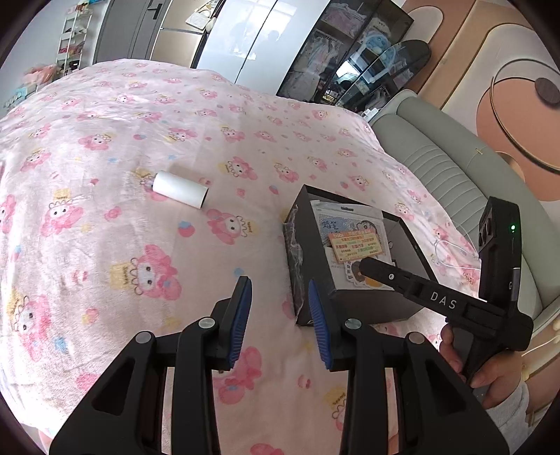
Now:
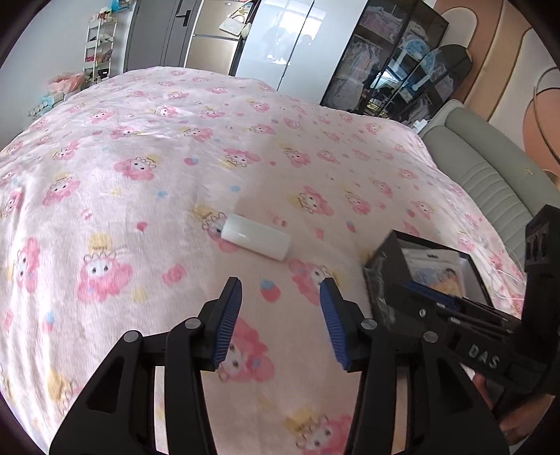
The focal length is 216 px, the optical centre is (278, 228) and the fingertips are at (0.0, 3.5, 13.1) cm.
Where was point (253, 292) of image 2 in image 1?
[172, 229]
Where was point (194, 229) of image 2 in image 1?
[133, 184]
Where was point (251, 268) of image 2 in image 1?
[174, 212]
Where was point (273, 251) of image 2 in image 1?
[192, 200]
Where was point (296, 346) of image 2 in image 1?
[203, 274]
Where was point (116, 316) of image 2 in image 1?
[66, 243]
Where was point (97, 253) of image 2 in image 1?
[59, 201]
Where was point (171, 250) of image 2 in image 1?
[113, 197]
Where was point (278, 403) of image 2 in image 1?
[182, 321]
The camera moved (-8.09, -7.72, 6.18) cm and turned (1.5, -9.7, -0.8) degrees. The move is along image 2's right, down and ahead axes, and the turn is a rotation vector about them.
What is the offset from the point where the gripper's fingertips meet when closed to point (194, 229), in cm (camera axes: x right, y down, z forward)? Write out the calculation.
Match in image 1: (133, 184)
Lens distortion: too large to triangulate
Depth: about 30.4 cm
Right of the camera: about -12.6 cm
Down from the camera: about 0.2 cm
From the fingertips = (right, down, depth) - fingertips = (-12.6, 0.2, 30.4) - (0.0, 3.5, 13.1) = (-12.6, -3.3, 17.3) cm
Between the fingers? no
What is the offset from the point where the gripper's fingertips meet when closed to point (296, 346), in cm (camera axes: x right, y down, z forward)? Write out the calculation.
Match in image 1: (203, 274)
Lens distortion: too large to triangulate
Depth: about 24.1 cm
Right of the camera: about 2.3 cm
Down from the camera: about 14.9 cm
From the fingertips = (right, down, depth) - fingertips = (2.3, 14.9, 24.1) - (0.0, 3.5, 13.1) = (2.3, 11.4, 11.0) cm
Between the fingers? no
